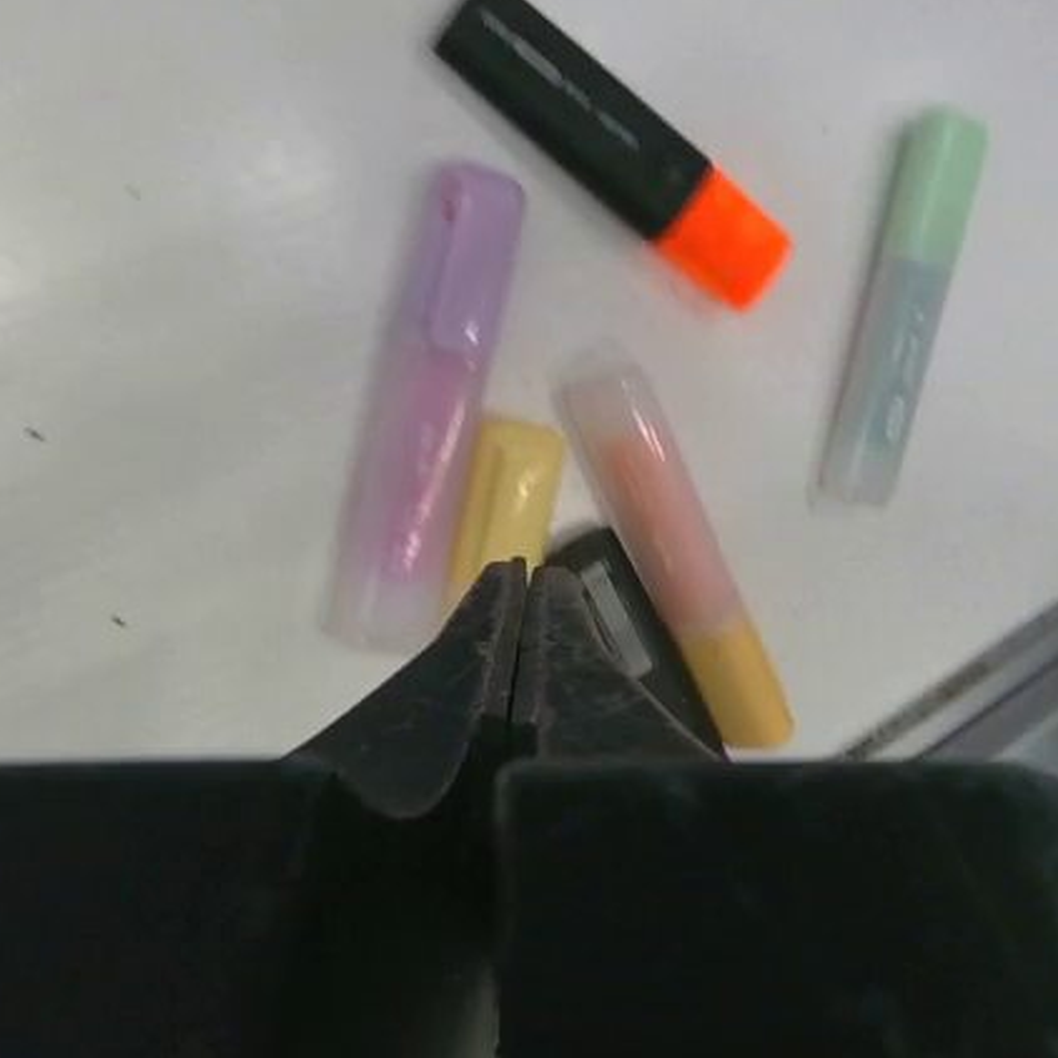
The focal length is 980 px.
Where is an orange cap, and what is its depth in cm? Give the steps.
Pixel: (720, 236)
Edge pixels: (697, 278), (755, 206)
Size in pixels = √((755 − 697)² + (278 − 206)²) = 92 px
Real size ≈ 2.4 cm
Depth = focal length × real size / size in pixels = 980 × 2.4 / 92 = 25.6 cm
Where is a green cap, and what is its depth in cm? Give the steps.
Pixel: (943, 146)
Edge pixels: (920, 261), (951, 109)
Size in pixels = √((951 − 920)² + (261 − 109)²) = 155 px
Real size ≈ 4.6 cm
Depth = focal length × real size / size in pixels = 980 × 4.6 / 155 = 29.1 cm
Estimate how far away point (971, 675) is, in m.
0.330
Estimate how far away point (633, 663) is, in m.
0.258
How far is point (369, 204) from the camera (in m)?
0.231
